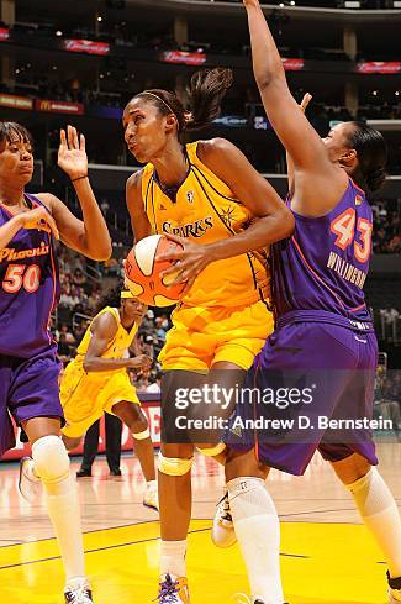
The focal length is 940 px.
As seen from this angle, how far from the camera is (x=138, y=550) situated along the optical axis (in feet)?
21.0

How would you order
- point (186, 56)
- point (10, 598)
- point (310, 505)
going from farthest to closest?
point (186, 56), point (310, 505), point (10, 598)

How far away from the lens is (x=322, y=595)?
4.84 metres

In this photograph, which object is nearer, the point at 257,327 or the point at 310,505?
the point at 257,327

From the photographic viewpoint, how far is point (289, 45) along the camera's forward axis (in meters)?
42.5

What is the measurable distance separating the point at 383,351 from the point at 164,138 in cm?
2348

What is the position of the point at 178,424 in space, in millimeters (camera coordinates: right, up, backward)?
(-99, -547, -4212)

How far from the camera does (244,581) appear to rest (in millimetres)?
5386

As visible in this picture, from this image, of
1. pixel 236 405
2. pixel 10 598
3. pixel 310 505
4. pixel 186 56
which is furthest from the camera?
pixel 186 56

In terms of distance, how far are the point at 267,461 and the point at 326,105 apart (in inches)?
1583

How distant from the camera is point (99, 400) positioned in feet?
29.7

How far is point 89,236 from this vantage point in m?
4.82

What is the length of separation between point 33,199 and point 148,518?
404cm

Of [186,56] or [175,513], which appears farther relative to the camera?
[186,56]

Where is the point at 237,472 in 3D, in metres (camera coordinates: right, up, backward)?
(0.16, -0.74, -4.11)

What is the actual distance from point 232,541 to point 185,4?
36040 millimetres

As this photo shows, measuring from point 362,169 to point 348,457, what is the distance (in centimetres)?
141

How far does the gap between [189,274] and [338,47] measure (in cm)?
4127

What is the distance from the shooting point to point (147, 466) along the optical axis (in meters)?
8.64

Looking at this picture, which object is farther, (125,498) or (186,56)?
(186,56)

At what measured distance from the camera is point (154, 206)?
450cm

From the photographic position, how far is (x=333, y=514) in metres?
8.13

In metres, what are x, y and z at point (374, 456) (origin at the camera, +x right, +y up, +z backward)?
(0.82, -0.73, -4.41)
